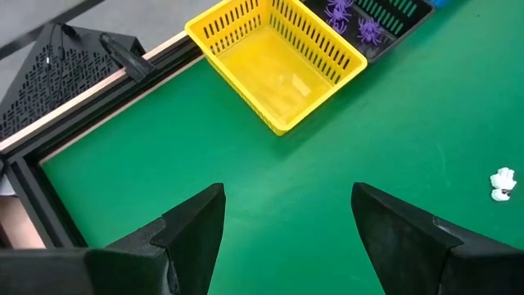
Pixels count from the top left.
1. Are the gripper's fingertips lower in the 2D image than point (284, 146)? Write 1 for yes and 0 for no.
1.
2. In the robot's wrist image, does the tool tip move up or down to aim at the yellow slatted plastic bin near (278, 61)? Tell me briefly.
Up, in the camera frame.
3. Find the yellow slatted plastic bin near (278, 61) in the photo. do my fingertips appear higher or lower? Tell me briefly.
In the photo, the fingertips appear lower than the yellow slatted plastic bin near (278, 61).
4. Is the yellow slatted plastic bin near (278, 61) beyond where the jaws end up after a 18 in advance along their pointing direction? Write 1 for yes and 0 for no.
0
